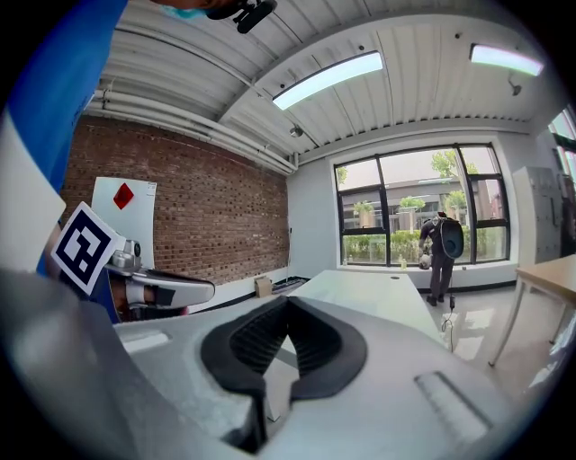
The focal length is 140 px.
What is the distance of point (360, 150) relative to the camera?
7.316 feet

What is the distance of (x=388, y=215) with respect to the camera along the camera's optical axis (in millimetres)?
2178

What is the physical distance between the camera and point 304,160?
2.883 meters

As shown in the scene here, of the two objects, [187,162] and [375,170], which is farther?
[375,170]

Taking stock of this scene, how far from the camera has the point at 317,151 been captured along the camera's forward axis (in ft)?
8.805

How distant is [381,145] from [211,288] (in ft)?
10.029

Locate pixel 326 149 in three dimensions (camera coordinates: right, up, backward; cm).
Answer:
(79.1, 169.6, -255.5)

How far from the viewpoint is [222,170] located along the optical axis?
196.8cm

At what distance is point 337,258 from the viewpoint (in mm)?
2593

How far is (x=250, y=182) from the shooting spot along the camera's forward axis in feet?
7.901

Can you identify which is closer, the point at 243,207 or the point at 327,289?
the point at 327,289

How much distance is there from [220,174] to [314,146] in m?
2.027

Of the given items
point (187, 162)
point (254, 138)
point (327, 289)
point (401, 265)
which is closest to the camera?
point (327, 289)

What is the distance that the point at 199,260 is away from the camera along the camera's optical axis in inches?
64.46

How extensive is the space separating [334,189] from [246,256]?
218.5cm

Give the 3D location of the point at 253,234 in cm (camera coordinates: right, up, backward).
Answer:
(-64.0, -9.3, -240.3)

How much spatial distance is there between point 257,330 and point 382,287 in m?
0.782
